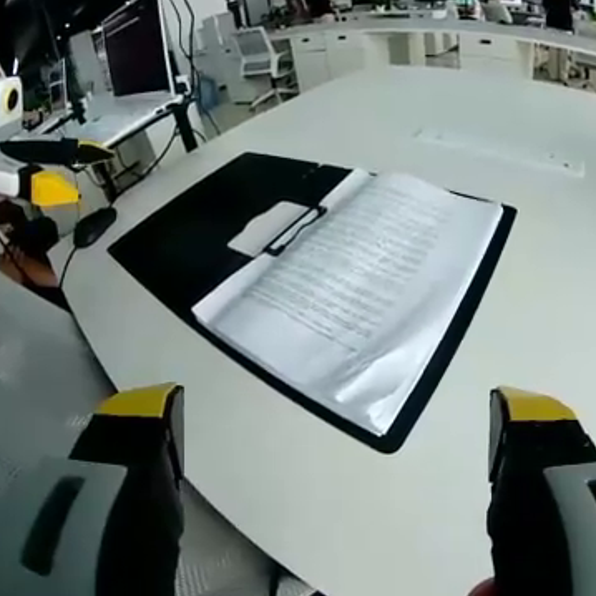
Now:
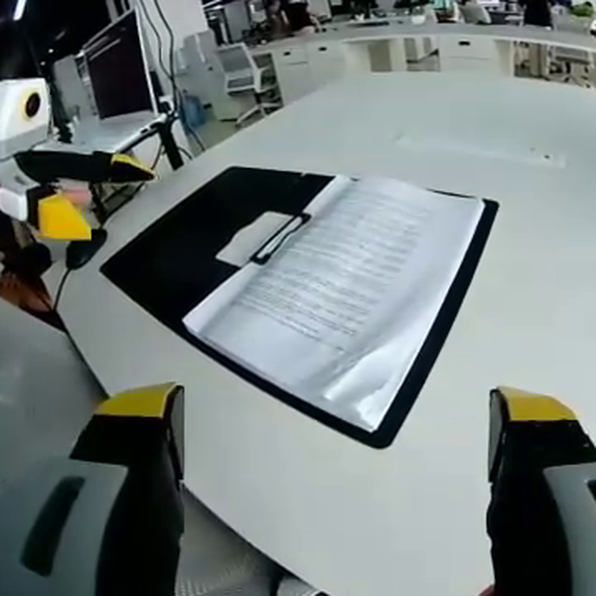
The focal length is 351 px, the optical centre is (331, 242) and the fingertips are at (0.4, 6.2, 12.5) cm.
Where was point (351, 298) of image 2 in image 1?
[366, 297]
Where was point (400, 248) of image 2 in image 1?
[417, 248]
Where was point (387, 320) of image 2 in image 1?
[401, 322]
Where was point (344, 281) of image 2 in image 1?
[360, 279]
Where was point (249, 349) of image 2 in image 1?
[260, 344]
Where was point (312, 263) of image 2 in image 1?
[328, 258]
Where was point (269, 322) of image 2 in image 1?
[281, 317]
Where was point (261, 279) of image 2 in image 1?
[274, 272]
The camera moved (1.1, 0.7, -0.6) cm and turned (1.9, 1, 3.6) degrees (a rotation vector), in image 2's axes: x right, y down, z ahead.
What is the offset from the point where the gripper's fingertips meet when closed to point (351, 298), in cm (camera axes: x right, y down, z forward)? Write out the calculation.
In image 1: (366, 297)
Lens distortion: small
Corrected for the turn = (366, 297) rotated by (-1.9, -1, -3.6) degrees = (364, 307)
Disparity in x = 364 − 351 = 13 px
Pixels from centre = 364 − 331 = 33 px
Depth = (focal length × move right − pixels from centre × move ahead) ÷ disparity = (351 × 1.1 − 33 × (-0.6)) ÷ 13 = (386.1 − (-19.8)) ÷ 13 = 405.9 ÷ 13 = 31.2 cm
Right of the camera = (x − centre x) × depth ÷ focal length = (351 − 331) × 31.2 ÷ 351 = 1.8 cm
Down from the camera = (y − centre y) × depth ÷ focal length = (298 − 242) × 31.2 ÷ 351 = 5.0 cm
Offset = (right, down, depth) − fingertips = (1.8, 5.0, 31.2) − (0.4, 6.2, 12.5) = (1.4, -1.2, 18.7) cm
Between the fingers? no
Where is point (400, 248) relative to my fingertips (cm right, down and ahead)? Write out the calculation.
In image 1: (417, 248)
Lens distortion: too large to triangulate
Estimated depth ≈ 35.3 cm
Right of the camera ≈ 7.1 cm
Down from the camera ≈ 0.6 cm
Offset = (right, down, depth) − fingertips = (7.1, 0.6, 35.3) − (0.4, 6.2, 12.5) = (6.7, -5.6, 22.8) cm
Between the fingers? no
